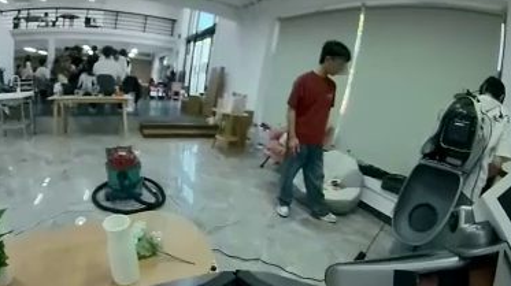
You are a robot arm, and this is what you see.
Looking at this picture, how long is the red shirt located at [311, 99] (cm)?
59.5 cm
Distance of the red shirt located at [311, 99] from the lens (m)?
1.605 m
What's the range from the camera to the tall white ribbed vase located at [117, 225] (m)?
0.562 m
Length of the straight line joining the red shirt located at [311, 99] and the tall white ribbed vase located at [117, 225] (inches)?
63.7 in
